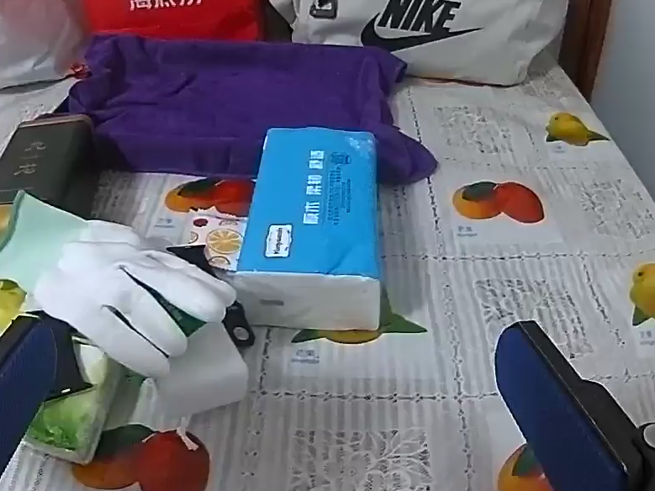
deeper of the blue tissue pack and the purple towel: the purple towel
the blue tissue pack measured width: 84 mm
the grey Nike pouch z-depth: 548 mm
straight-line distance the blue tissue pack near (309, 263) to the grey Nike pouch near (464, 5): 398 mm
